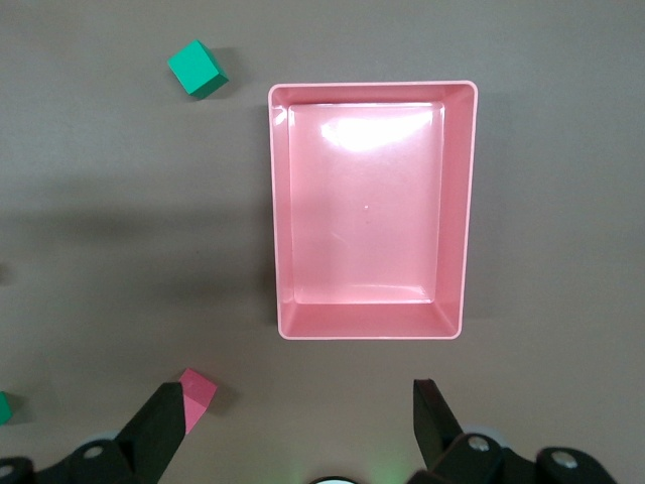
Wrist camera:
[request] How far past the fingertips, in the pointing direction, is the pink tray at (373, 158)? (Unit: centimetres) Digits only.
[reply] 41.3
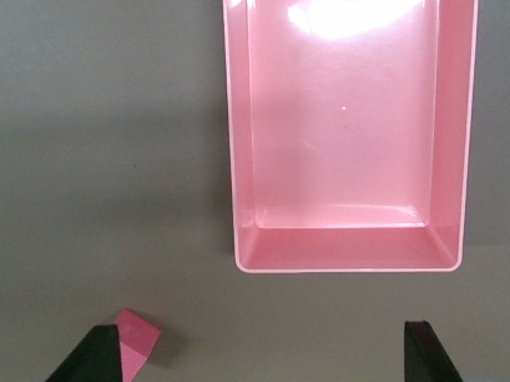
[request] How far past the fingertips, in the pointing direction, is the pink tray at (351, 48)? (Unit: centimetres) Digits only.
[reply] 41.3
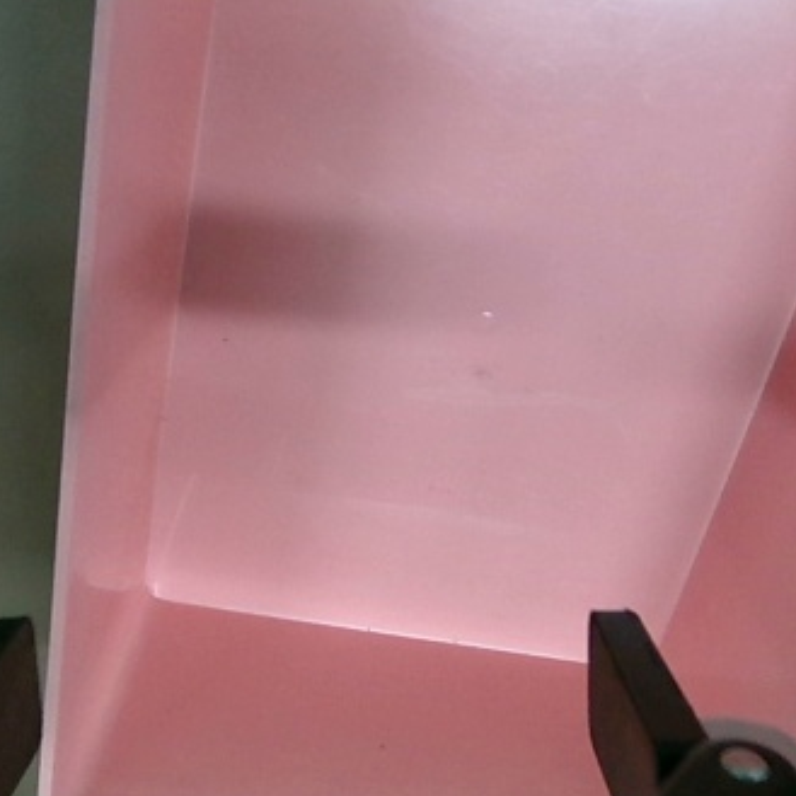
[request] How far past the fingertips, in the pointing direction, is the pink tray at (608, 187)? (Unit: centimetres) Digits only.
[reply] 16.4
